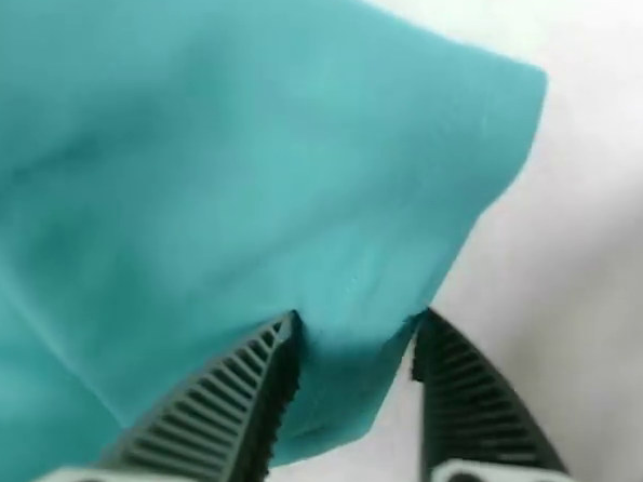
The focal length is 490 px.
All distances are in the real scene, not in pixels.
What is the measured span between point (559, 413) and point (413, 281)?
0.268ft

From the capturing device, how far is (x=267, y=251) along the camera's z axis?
4.78 inches

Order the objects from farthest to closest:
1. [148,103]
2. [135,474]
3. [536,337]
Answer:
[536,337] → [148,103] → [135,474]

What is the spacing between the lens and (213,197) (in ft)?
0.383

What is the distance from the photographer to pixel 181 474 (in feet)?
0.259

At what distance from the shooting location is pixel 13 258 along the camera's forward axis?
0.396 ft

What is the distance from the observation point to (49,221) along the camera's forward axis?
12.0cm

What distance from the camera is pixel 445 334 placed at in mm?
112

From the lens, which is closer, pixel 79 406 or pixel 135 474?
pixel 135 474

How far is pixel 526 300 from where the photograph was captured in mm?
128

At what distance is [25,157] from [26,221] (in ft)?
0.053

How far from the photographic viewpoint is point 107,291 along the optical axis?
5.06 inches

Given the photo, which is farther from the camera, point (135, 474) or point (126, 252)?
point (126, 252)

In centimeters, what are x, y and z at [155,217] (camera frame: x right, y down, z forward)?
(-4.1, -0.6, 12.0)

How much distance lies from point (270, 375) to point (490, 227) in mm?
59

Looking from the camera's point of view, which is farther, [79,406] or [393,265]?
[79,406]

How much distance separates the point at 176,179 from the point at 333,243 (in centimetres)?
4.0

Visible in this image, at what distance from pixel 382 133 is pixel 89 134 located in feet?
0.216

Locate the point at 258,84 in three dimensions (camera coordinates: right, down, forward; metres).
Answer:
(-0.013, -0.033, 0.104)

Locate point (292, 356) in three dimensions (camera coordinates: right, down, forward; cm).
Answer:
(-0.7, 2.9, 12.1)

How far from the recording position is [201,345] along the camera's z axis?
131 mm

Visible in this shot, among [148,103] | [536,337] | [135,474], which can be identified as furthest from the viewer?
[536,337]

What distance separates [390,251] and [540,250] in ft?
0.120
